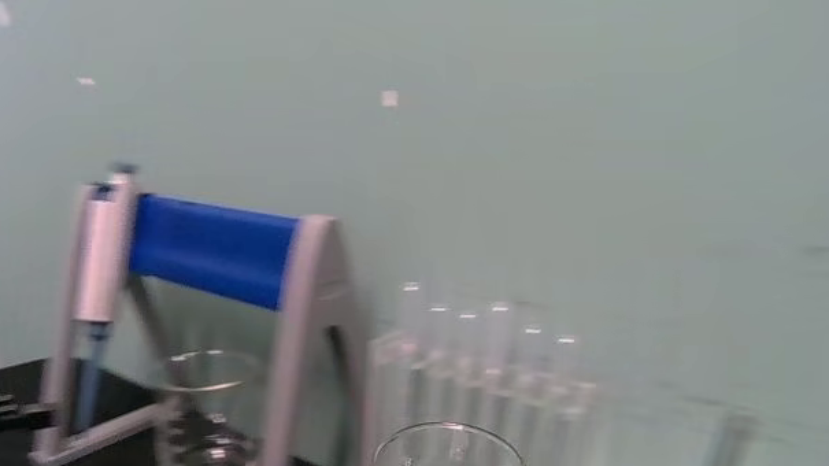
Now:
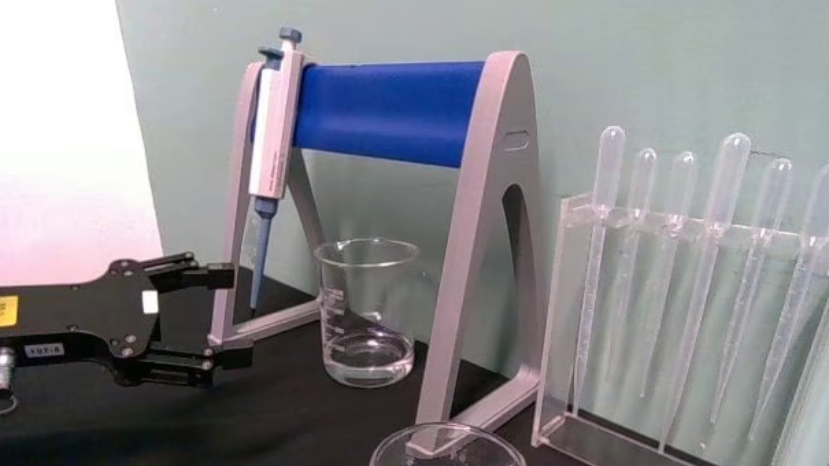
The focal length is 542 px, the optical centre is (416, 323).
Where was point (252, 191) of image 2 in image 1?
[80, 314]
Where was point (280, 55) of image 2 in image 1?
[111, 187]
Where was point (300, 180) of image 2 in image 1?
[139, 292]
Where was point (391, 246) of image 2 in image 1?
[235, 359]
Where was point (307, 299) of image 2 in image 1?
[148, 402]
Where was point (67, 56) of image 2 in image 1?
out of view
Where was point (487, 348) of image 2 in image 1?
[328, 452]
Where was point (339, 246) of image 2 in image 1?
[181, 358]
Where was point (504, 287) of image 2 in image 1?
[339, 397]
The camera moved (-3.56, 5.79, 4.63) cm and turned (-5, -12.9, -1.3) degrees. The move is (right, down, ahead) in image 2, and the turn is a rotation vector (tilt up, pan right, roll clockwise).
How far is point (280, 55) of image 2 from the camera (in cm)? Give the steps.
In image 1: (111, 187)
Lens distortion: small
Corrected for the turn = (111, 187) rotated by (5, 12.9, 1.3) degrees = (254, 145)
Parallax in y = 145 - 55 = 90 px
Pixels from centre = 145 - 323 = -178 px
Depth = (focal length · move down - pixels from centre · move ahead) / parallax = (542 · 5.79 - (-178) · 4.63) / 90 = (3138.18 - (-824.14)) / 90 = 3962.32 / 90 = 44.0 cm
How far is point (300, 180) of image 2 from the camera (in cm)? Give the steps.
In image 1: (139, 292)
Lens distortion: small
Corrected for the turn = (139, 292) rotated by (5, 12.9, 1.3) degrees = (279, 244)
Parallax in y = 244 - 180 = 64 px
Pixels from centre = 244 - 323 = -79 px
Depth = (focal length · move down - pixels from centre · move ahead) / parallax = (542 · 5.79 - (-79) · 4.63) / 64 = (3138.18 - (-365.77)) / 64 = 3503.95 / 64 = 54.7 cm
